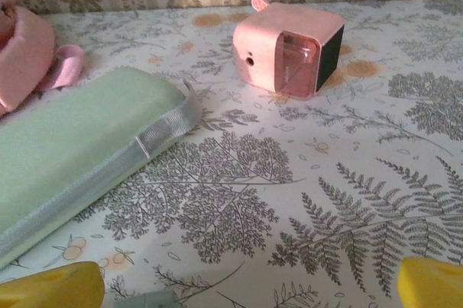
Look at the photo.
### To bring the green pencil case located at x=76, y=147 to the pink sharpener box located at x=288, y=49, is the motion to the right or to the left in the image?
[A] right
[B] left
A

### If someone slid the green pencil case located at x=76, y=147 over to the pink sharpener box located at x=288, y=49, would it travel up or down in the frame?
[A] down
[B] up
B

